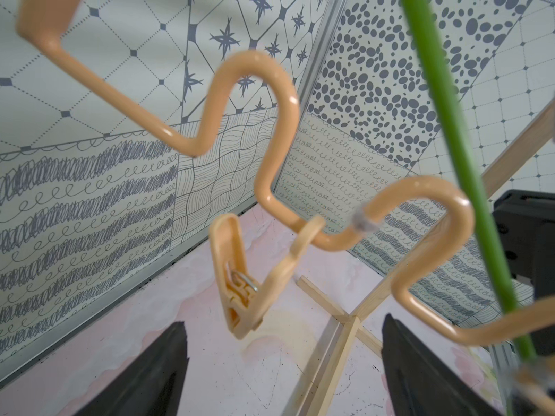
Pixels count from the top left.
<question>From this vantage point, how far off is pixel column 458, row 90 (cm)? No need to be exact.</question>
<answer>approximately 48 centimetres</answer>
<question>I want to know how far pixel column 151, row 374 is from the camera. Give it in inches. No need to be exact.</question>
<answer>approximately 3 inches</answer>
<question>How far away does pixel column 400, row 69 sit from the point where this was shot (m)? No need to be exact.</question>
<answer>approximately 0.52 metres</answer>
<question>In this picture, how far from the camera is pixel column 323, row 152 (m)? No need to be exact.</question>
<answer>approximately 0.69 metres</answer>
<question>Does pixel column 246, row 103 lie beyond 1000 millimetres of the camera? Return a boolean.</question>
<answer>false</answer>
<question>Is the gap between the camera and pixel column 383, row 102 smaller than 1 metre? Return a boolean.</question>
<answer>true</answer>
